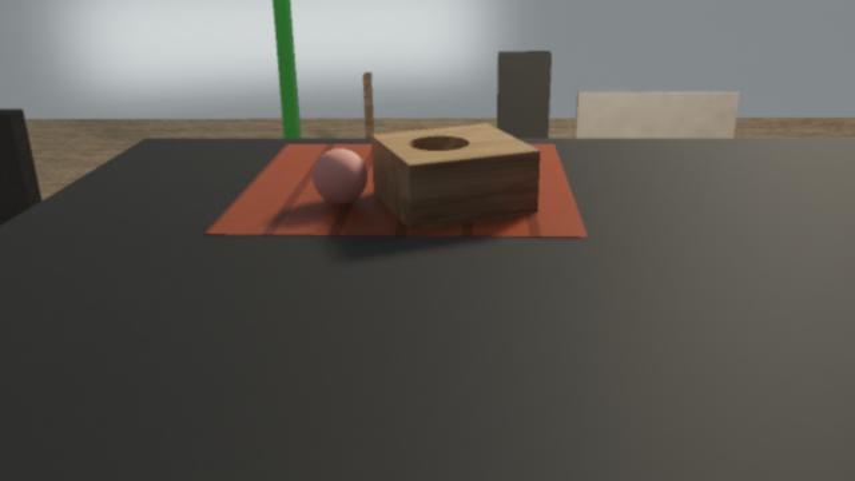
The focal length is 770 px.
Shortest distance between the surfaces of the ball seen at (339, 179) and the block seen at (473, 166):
10 millimetres
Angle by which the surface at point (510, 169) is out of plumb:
0 degrees
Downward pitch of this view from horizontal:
21 degrees
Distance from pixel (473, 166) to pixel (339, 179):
104 millimetres
